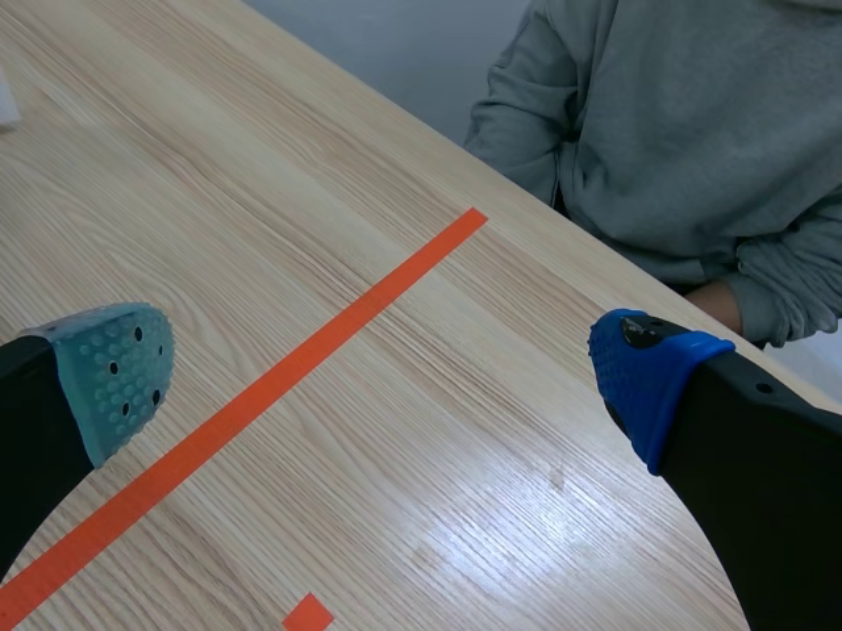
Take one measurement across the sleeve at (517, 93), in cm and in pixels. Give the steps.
True size ≈ 11.3 cm
Edges: (488, 86), (569, 106)
Size in the image = √((569 − 488)² + (106 − 86)²) = 83 px
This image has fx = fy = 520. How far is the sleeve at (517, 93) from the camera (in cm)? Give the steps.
Depth = focal length × true size ÷ size in the image = 520 × 11.3 ÷ 83 = 70.8 cm
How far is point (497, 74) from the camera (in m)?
0.684
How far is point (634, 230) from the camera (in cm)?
66.8
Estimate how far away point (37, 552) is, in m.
0.264
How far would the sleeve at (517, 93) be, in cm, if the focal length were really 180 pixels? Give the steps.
Depth = focal length × true size ÷ size in the image = 180 × 11.3 ÷ 83 = 24.5 cm
